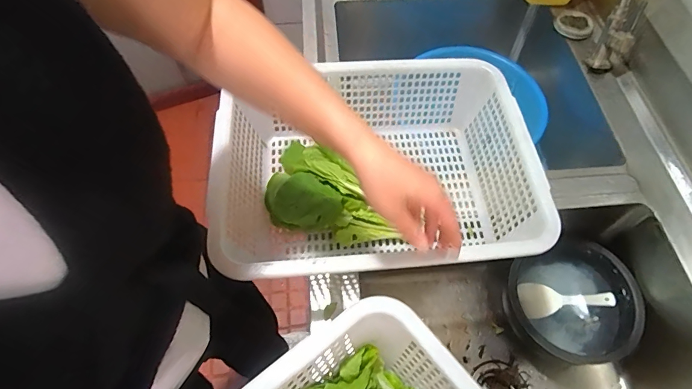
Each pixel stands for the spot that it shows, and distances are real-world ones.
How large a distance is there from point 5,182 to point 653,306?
93.2 centimetres

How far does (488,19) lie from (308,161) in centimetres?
65.3

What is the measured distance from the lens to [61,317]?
238mm

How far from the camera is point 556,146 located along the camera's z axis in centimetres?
97.4

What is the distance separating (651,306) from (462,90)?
0.543 meters

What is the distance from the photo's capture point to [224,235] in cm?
50.8

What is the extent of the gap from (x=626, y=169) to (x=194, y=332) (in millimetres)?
736

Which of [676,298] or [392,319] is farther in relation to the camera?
[676,298]

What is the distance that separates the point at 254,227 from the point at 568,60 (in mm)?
770

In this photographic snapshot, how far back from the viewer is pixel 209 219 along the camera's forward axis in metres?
0.500

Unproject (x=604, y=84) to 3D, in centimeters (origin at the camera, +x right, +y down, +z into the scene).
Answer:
(53.8, -22.9, 81.5)

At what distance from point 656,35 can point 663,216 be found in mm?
355

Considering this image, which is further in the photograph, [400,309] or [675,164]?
[675,164]

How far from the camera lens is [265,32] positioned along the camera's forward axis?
37.6 cm

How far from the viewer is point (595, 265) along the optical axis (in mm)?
761

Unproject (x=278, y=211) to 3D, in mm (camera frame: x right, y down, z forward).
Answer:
(-100, 26, 615)

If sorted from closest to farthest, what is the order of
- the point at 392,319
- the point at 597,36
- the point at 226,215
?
the point at 392,319 < the point at 226,215 < the point at 597,36

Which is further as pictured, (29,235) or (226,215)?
(226,215)

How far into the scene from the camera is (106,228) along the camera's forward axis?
0.844 ft

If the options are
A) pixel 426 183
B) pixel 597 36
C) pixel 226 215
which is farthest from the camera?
pixel 597 36

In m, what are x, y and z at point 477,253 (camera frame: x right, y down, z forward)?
(0.163, 0.072, 0.489)

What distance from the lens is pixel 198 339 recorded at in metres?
0.451

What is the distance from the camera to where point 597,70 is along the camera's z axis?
823 millimetres
